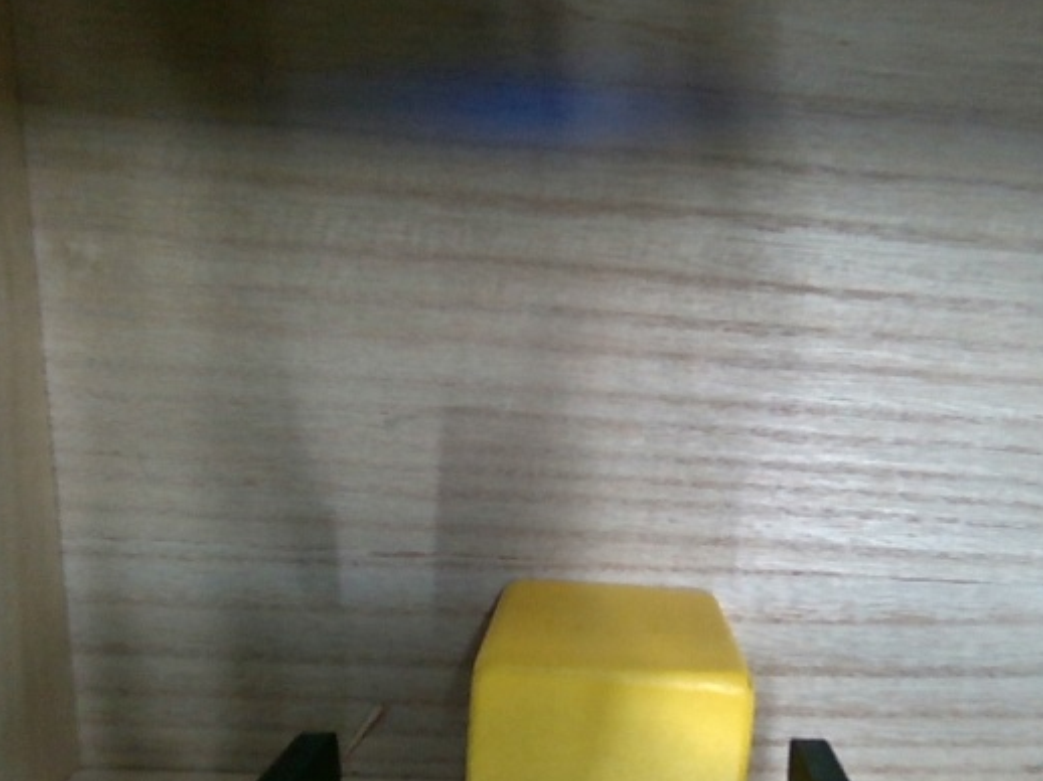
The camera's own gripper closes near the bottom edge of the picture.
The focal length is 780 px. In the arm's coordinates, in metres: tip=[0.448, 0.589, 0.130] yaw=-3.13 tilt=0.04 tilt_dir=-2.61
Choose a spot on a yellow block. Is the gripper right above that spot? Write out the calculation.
Yellow block: at (611, 695)
Spot straight below the gripper: (571, 759)
Offset right in the picture ≈ 0.008 m
Offset up in the picture ≈ 0.024 m
Picture right, in the arm's axes = (cos(yaw), sin(yaw)) = (cos(-3.13), sin(-3.13)) = (-1.000, -0.012)
Picture up, in the arm's axes = (-sin(yaw), cos(yaw)) = (0.012, -1.000)
Move = offset right · picture right + offset up · picture up = 0.008 · (-1.000, -0.012) + 0.024 · (0.012, -1.000) = (-0.008, -0.024) m
Goal = tip + move = (0.448, 0.589) + (-0.008, -0.024) = (0.440, 0.565) m
Distance to move = √((-0.008)² + (-0.024)²) = 0.025 m
Lined up (within 0.02 m)? 0.025 ≥ 0.02, so no
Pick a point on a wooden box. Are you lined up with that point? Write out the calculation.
Wooden box: at (834, 310)
Spot straight below the gripper: (571, 759)
Offset right in the picture ≈ 0.060 m
Offset up in the picture ≈ 0.094 m
Picture right, in the arm's axes = (cos(yaw), sin(yaw)) = (cos(-3.13), sin(-3.13)) = (-1.000, -0.012)
Picture up, in the arm's axes = (-sin(yaw), cos(yaw)) = (0.012, -1.000)
Move = offset right · picture right + offset up · picture up = 0.060 · (-1.000, -0.012) + 0.094 · (0.012, -1.000) = (-0.059, -0.095) m
Goal = tip + move = (0.448, 0.589) + (-0.059, -0.095) = (0.389, 0.494) m
Distance to move = √((-0.059)² + (-0.095)²) = 0.112 m
Lined up (within 0.02 m)? 0.112 ≥ 0.02, so no
